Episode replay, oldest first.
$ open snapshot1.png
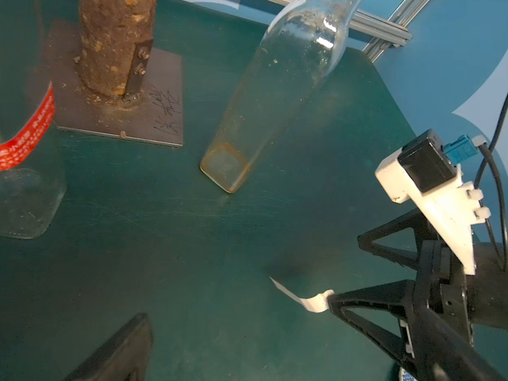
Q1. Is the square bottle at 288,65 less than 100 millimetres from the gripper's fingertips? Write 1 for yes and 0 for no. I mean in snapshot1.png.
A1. 0

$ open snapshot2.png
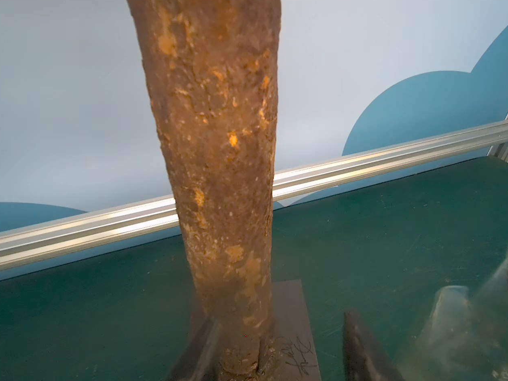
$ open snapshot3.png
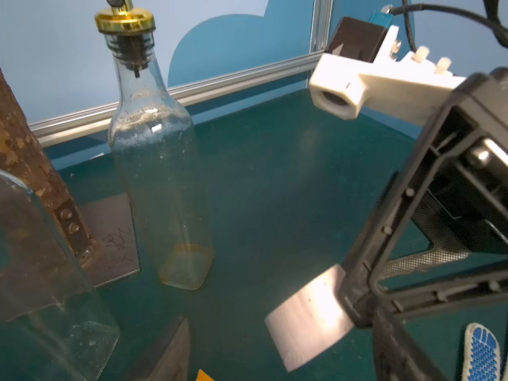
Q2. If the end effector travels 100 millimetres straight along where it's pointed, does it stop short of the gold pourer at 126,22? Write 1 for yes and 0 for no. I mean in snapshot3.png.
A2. 1

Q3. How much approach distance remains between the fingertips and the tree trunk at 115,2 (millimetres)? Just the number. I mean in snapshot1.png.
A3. 177

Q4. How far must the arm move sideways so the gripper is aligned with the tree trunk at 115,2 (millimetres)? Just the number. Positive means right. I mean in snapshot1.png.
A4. -127

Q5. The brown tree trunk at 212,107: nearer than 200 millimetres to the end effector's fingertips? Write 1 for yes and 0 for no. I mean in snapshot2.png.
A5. 1

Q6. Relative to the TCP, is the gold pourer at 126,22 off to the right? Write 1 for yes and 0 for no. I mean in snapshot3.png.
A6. 0

